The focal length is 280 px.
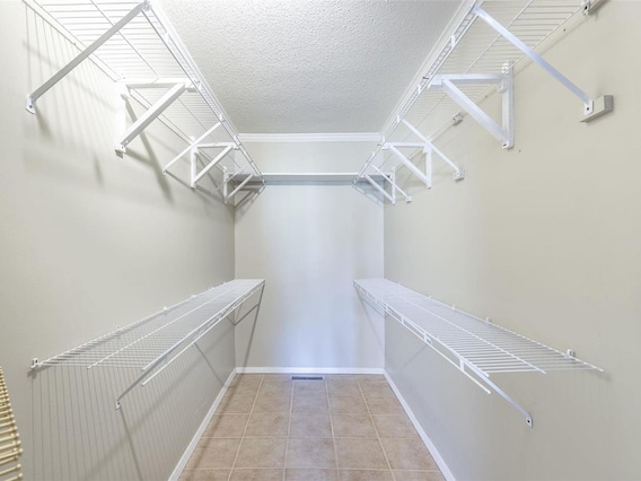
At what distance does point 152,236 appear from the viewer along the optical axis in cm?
131

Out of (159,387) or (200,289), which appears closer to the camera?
(159,387)

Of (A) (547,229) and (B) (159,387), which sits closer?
(A) (547,229)

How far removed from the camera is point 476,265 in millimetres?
1287

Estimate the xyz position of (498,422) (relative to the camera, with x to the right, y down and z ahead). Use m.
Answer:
(0.69, 0.71, 1.15)

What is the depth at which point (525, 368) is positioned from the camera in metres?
0.78

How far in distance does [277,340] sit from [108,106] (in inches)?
90.9

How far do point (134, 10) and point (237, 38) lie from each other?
761 mm

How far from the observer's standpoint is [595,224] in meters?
0.76

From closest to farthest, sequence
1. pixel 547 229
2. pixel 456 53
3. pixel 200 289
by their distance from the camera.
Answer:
1. pixel 547 229
2. pixel 456 53
3. pixel 200 289

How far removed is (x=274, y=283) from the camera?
276cm

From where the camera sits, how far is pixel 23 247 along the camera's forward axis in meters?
0.70

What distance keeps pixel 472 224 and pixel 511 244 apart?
0.27 m

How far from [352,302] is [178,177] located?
1.90 m

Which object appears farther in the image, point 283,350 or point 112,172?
point 283,350

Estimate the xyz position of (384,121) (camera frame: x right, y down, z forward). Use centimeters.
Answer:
(52, -100, 240)

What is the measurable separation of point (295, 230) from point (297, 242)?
4.4 inches

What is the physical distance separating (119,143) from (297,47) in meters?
0.97

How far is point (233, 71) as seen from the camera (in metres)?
1.62

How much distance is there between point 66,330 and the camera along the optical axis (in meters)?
0.83

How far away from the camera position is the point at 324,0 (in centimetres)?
116

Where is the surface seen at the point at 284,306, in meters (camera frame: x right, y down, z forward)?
(-0.36, 0.65, 2.76)

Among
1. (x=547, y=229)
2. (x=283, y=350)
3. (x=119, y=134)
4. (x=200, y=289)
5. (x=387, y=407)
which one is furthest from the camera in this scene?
(x=283, y=350)
